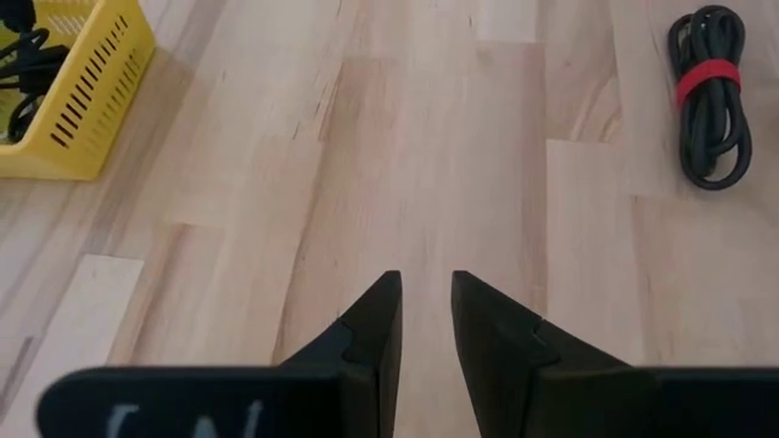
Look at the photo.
### For alignment with the yellow basket seen at [101, 28], would you move the gripper left or right?
From what I can see, left.

### How far in front of the end effector tip, along its axis, is the yellow basket seen at [101, 28]?
17.3 cm in the pointing direction.

### on the wrist cam picture how far up or down is the yellow basket seen at [101, 28] from where the fingers aim
Looks like 8.7 cm up.

